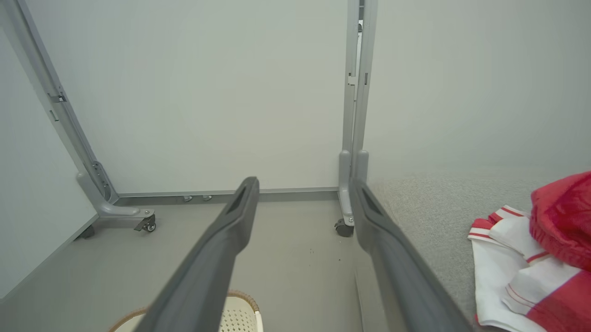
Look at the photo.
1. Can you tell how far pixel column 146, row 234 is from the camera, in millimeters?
834 millimeters
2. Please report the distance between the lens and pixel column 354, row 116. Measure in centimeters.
76.4 centimeters
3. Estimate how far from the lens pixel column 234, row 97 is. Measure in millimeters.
744 millimeters
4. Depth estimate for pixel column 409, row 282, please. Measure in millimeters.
60 millimeters
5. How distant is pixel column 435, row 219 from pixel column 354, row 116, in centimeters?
49.3 centimeters
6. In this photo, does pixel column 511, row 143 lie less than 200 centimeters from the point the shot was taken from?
yes
